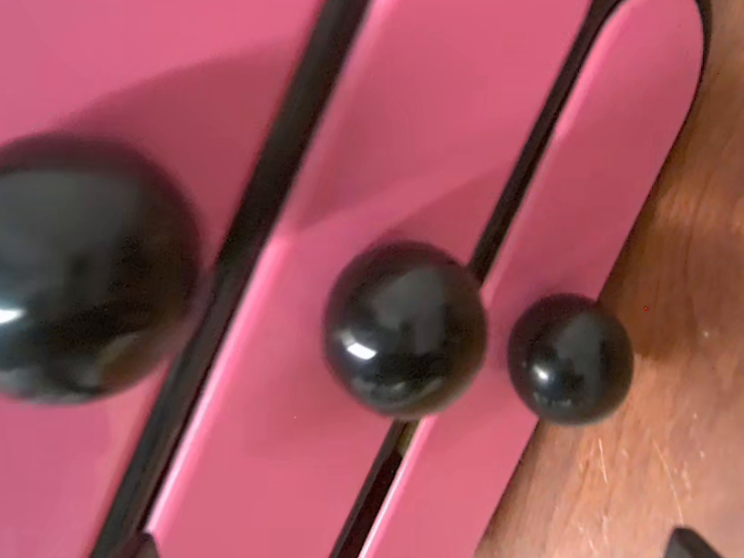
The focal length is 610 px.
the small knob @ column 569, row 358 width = 2.9 cm
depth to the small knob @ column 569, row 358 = 14.4 cm
